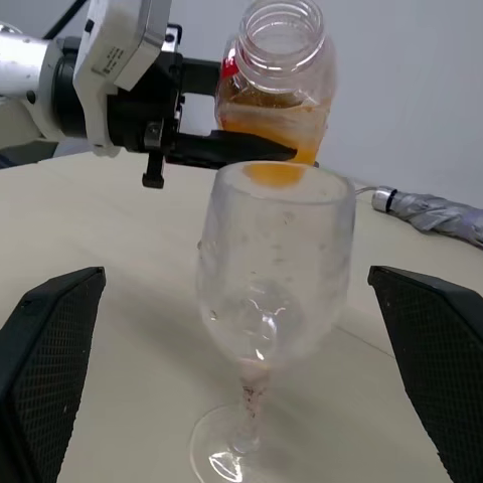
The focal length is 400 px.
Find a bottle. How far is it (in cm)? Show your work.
Location: (277, 86)
Opposite edges: (224, 62), (334, 89)
Apparent size = sqrt((334 - 224)^2 + (89 - 62)^2) = 113 px
Real size ≈ 5.8 cm
Depth = focal length * real size / apparent size = 400 * 5.8 / 113 = 20.5 cm
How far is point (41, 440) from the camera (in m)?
0.064
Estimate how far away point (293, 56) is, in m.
0.183
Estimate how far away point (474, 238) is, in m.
0.490
